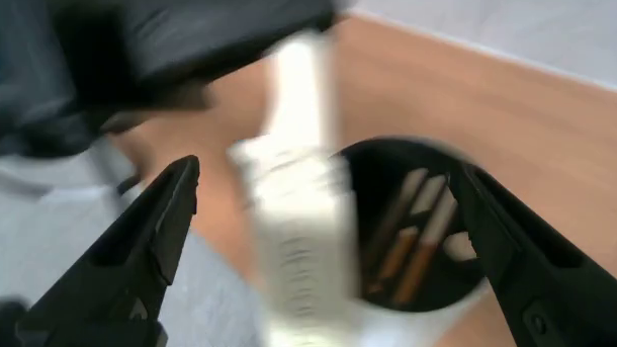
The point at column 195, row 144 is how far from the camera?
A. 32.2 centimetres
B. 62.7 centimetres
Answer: B
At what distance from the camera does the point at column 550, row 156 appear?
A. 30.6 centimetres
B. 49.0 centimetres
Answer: B
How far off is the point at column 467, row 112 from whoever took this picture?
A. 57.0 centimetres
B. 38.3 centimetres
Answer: A
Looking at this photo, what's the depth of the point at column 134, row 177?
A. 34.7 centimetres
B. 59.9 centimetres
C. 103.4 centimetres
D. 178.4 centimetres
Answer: B
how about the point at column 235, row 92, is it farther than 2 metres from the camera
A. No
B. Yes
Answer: A
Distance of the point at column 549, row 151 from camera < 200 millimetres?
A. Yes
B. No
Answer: B
